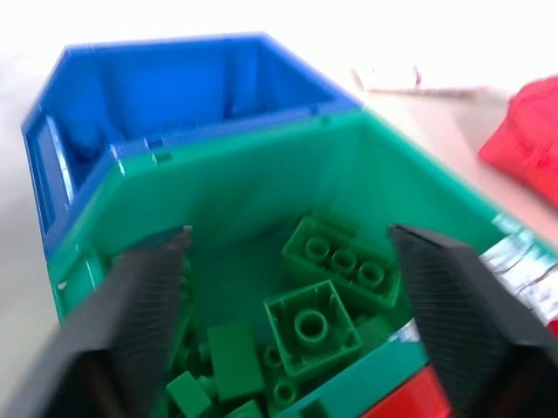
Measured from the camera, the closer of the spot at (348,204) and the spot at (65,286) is the spot at (65,286).
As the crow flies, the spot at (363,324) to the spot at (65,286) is 13.2 centimeters.
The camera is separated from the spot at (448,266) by 7.0 centimeters.
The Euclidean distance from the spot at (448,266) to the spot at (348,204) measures 14.2 centimeters.
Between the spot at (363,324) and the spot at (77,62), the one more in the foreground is the spot at (363,324).
